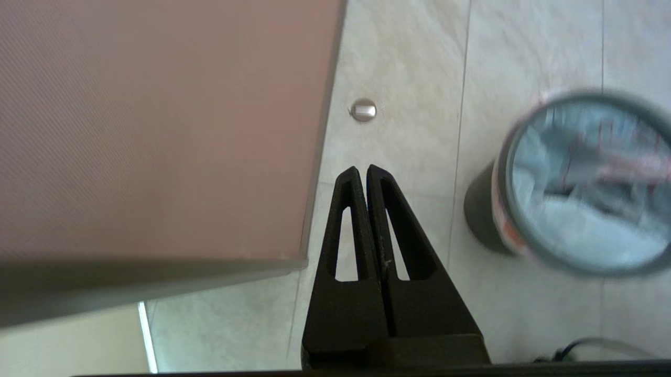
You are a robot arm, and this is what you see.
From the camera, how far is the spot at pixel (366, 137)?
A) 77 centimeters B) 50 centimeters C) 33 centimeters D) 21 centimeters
A) 77 centimeters
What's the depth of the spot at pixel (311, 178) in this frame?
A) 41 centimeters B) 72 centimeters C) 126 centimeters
B) 72 centimeters
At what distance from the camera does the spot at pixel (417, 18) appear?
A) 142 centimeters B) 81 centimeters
B) 81 centimeters
